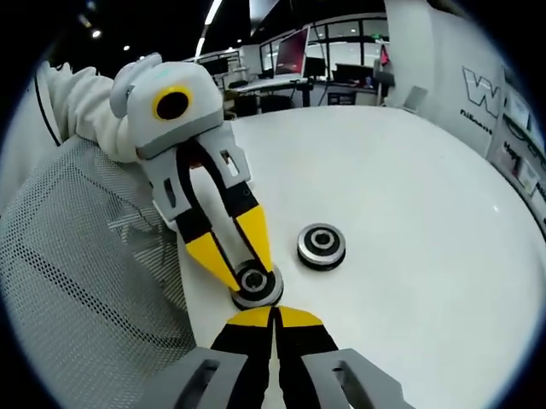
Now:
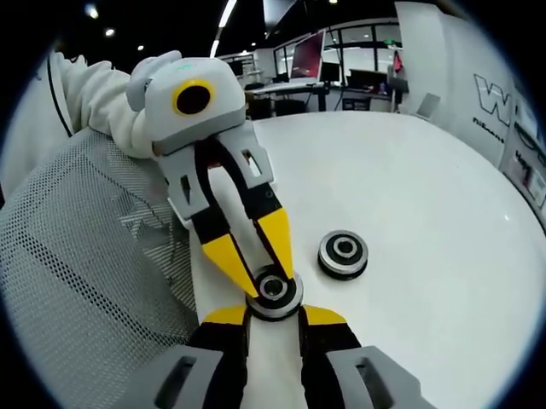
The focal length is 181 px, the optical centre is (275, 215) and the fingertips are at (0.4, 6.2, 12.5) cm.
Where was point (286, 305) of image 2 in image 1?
[266, 297]
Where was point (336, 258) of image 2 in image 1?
[314, 250]
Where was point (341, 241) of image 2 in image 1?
[319, 234]
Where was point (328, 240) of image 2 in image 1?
[305, 233]
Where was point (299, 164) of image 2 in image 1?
[280, 160]
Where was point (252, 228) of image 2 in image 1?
[233, 226]
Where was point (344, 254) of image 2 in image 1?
[321, 245]
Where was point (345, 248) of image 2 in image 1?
[322, 240]
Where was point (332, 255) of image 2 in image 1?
[310, 247]
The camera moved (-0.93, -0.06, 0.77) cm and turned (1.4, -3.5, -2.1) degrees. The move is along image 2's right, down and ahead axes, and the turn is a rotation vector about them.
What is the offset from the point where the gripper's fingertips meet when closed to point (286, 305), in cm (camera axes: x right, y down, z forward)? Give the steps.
Same point in image 1: (266, 297)
Lens distortion: too large to triangulate
Depth: about 11.5 cm
Right of the camera: about 0.7 cm
Down from the camera: about 6.3 cm
Offset = (right, down, depth) - fingertips = (0.7, 6.3, 11.5) - (0.4, 6.2, 12.5) = (0.3, 0.1, -1.0) cm
Between the fingers? yes
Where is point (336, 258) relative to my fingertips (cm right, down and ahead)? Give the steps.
Same point in image 1: (314, 250)
Lens distortion: too large to triangulate
Depth: about 13.5 cm
Right of the camera: about 4.8 cm
Down from the camera: about 3.4 cm
Offset = (right, down, depth) - fingertips = (4.8, 3.4, 13.5) - (0.4, 6.2, 12.5) = (4.4, -2.8, 1.0) cm
Between the fingers? no
